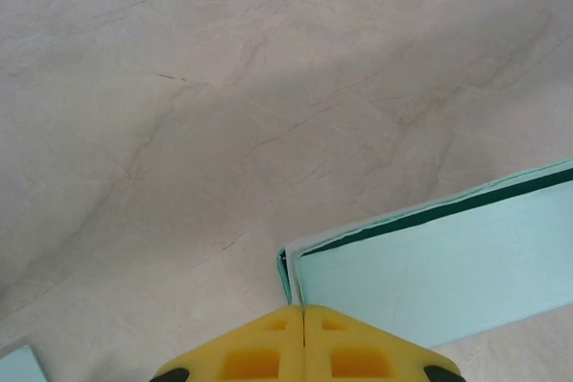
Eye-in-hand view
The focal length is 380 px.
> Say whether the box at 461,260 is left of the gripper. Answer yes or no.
No
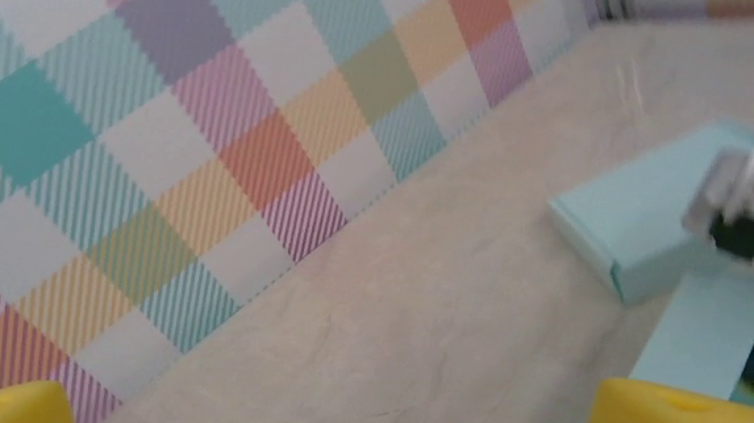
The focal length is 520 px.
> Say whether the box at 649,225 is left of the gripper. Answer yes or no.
No
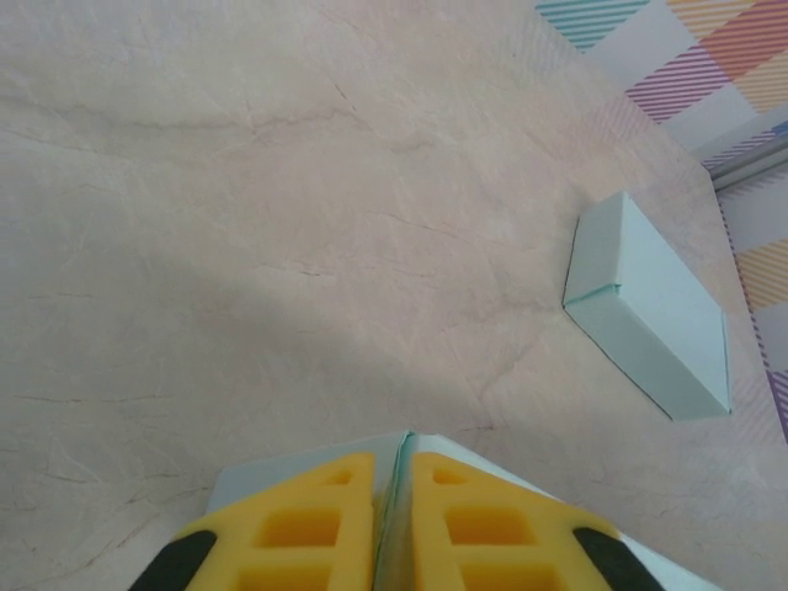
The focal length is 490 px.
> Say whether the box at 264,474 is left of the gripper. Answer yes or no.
Yes
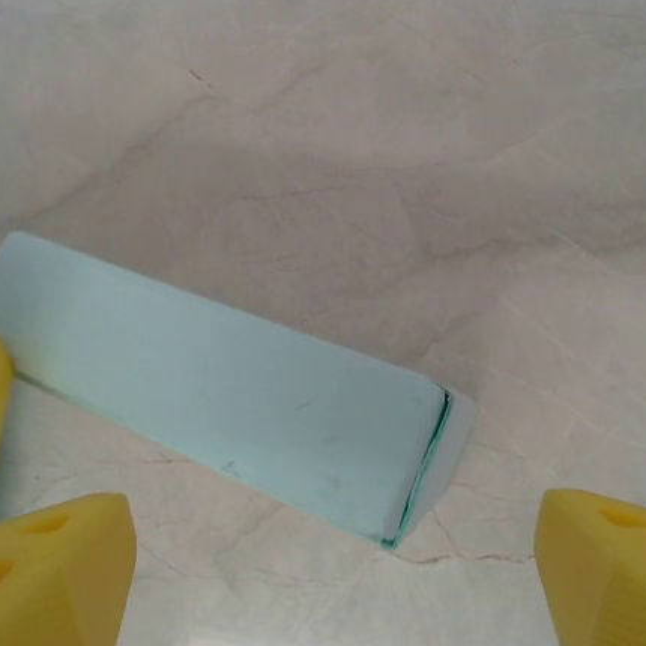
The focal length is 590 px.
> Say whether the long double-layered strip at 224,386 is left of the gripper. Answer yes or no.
Yes
